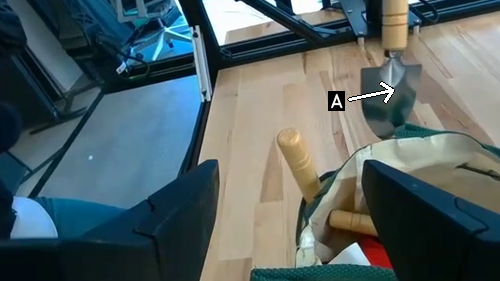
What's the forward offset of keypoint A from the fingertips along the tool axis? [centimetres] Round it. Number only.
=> 14
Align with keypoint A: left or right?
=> right
